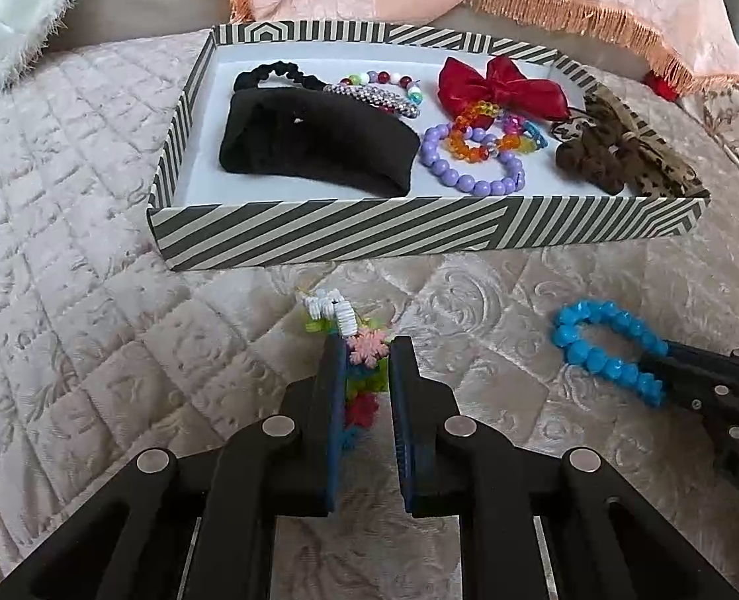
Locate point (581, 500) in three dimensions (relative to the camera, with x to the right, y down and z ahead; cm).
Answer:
(3.8, 3.7, 6.0)

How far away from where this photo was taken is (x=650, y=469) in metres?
0.129

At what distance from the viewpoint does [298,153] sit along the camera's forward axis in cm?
19.0

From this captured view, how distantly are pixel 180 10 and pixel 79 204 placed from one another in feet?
1.165

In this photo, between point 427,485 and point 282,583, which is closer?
point 427,485

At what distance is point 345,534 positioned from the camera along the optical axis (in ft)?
0.360

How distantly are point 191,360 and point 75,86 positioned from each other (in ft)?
1.031

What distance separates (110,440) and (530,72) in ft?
1.394

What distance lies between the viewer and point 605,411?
14.4 cm

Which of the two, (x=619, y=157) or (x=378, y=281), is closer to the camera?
(x=378, y=281)

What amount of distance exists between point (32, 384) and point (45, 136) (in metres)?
0.212

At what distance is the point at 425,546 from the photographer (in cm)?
11.0

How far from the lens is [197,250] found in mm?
152

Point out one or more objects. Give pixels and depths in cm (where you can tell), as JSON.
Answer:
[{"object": "purple bead bracelet", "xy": [470, 165]}, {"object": "multicoloured charm bracelet", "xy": [353, 349]}, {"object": "striped box", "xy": [403, 231], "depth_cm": 16.5}, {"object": "red bow", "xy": [495, 84], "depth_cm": 26.6}, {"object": "quilted bed", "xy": [38, 283], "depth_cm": 14.6}, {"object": "black headband", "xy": [317, 141], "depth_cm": 18.6}]

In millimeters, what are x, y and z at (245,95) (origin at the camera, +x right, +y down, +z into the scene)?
(-60, -97, 172)

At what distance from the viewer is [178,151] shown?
0.171m

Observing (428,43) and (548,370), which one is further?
(428,43)

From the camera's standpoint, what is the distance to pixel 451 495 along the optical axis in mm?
71
